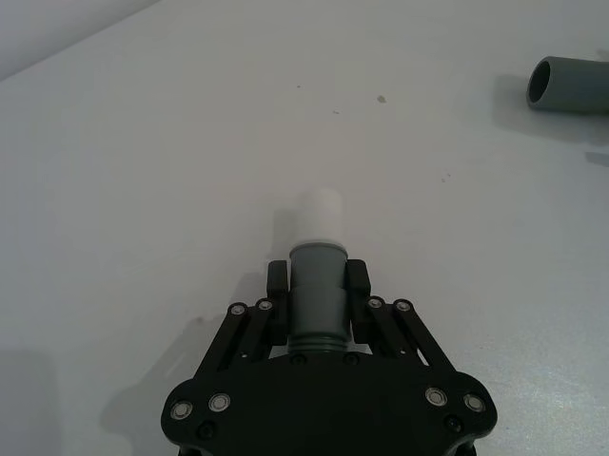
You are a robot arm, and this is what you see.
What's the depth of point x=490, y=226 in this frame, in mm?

Approximately 197 mm.

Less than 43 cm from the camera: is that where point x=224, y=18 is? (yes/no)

yes

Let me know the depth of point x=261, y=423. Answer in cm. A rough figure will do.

It's about 9 cm away.

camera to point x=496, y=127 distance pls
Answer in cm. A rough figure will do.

Roughly 23 cm from the viewpoint.

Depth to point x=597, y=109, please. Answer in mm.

Around 237 mm.

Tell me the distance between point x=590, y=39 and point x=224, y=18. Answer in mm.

The distance is about 294 mm.

